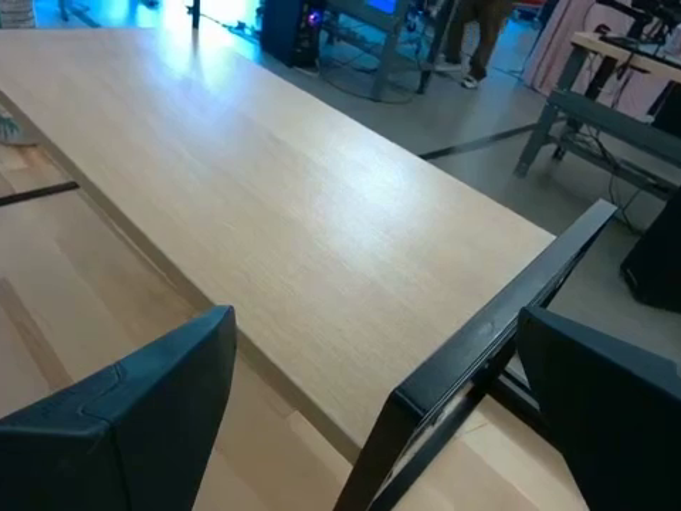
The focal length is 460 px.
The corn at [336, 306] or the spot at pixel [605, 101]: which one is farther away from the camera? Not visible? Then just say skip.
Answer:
skip
Locate a plank with one point. Not visible? Then just say skip.
Answer:
[292, 186]
i need the depth for the spot at pixel [402, 129]
Answer:
9.8 feet
